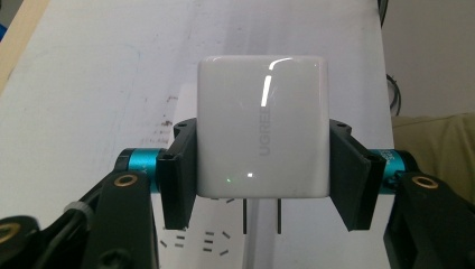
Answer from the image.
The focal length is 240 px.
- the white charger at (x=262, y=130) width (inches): 2.0
